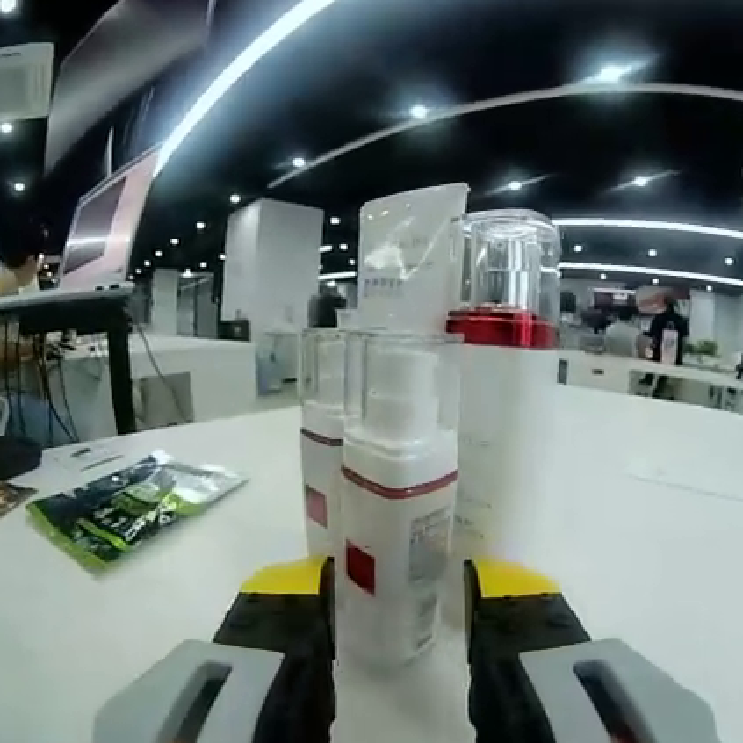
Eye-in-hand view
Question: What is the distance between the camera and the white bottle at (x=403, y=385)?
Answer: 9.8cm

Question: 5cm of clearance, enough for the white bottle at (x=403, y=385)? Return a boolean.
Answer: true

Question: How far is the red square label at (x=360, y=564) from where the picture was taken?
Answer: 10.9cm

